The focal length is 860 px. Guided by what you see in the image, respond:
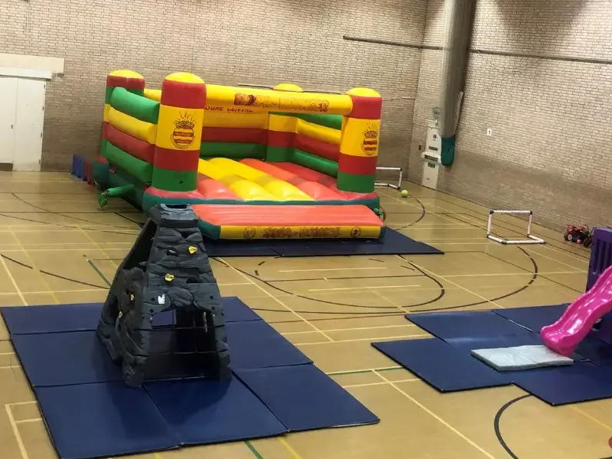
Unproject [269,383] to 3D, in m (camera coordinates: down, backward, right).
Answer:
(1.15, -6.43, -0.27)

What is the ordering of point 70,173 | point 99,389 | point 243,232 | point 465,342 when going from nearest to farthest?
point 99,389 → point 465,342 → point 243,232 → point 70,173

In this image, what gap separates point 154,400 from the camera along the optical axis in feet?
19.6

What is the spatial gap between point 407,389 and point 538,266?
16.7 feet

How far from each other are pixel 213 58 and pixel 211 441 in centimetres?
1116

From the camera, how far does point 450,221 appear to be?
13.7 m

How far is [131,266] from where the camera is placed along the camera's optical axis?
700 centimetres

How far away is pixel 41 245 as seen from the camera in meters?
9.89

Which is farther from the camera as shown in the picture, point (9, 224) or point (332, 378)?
point (9, 224)

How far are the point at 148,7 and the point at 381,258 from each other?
6.92m

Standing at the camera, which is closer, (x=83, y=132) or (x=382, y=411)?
(x=382, y=411)

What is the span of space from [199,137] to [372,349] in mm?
4844

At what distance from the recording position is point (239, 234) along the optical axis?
10.7 m

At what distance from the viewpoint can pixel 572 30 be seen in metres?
13.6

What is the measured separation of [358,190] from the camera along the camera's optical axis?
488 inches

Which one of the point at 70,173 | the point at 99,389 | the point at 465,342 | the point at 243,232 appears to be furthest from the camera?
the point at 70,173

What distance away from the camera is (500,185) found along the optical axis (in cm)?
1505

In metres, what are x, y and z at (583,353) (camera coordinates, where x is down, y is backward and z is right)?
(1.14, -7.87, 2.55)

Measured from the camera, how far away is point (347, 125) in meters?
12.3

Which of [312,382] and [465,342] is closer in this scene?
[312,382]

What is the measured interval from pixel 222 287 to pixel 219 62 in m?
7.69

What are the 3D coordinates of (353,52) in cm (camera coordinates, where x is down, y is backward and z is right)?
(-345, -1682, 92)

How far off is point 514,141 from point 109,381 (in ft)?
33.6
